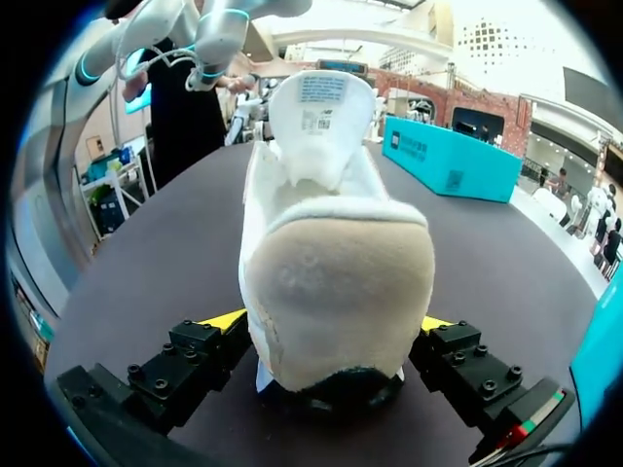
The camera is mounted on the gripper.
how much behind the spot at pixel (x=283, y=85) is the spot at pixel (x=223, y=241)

119 mm

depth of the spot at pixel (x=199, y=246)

214 mm

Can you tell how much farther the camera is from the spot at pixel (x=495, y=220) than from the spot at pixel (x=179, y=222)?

57 mm

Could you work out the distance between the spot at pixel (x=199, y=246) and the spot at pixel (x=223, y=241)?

33 mm

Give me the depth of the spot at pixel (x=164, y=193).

354 mm

